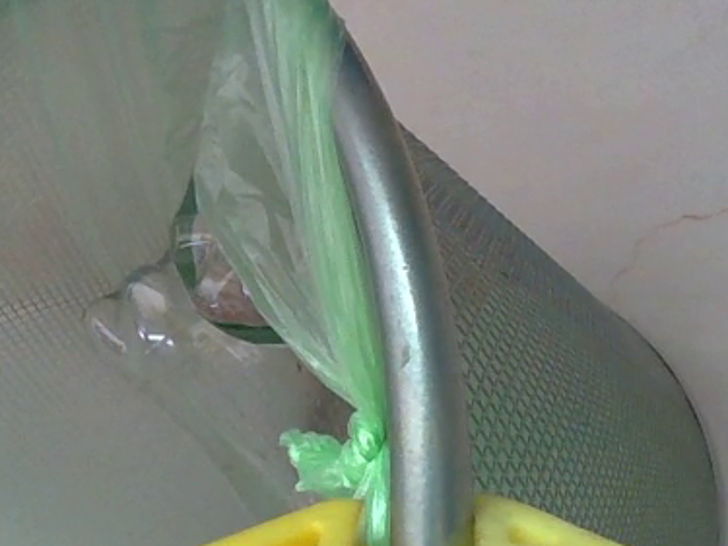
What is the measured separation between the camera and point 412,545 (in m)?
0.078

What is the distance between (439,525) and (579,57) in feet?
1.210

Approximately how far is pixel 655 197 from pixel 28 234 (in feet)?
0.890

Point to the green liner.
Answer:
(332,457)

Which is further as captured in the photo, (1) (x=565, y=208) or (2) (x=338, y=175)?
(1) (x=565, y=208)

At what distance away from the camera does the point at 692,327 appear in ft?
1.095

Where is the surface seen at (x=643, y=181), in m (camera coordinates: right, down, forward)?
(0.136, -0.044, 0.363)

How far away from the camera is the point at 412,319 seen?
8.6 centimetres

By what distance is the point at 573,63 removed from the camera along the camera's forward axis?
0.401m

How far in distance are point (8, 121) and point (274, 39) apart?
153 mm

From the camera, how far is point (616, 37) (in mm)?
391

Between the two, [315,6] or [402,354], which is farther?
[315,6]

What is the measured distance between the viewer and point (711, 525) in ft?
0.978

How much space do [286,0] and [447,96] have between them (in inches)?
13.47

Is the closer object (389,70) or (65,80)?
(65,80)

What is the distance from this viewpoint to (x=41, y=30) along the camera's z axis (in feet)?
0.653

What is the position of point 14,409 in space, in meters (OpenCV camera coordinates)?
(-0.121, 0.047, 0.269)

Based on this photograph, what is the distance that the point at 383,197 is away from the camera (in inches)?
3.65
